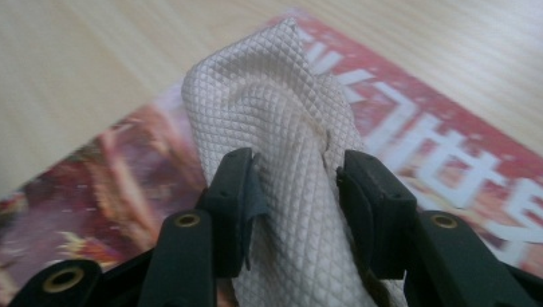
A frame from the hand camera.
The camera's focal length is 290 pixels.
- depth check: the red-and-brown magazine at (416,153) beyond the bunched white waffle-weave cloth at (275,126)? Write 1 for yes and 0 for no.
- 1
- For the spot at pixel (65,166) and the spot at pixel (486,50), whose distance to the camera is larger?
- The spot at pixel (486,50).
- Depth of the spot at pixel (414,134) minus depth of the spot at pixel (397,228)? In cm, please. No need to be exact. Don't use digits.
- Six centimetres.
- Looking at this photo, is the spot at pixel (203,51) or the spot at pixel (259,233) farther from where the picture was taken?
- The spot at pixel (203,51).
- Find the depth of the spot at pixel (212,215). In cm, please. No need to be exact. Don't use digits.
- Seven centimetres.
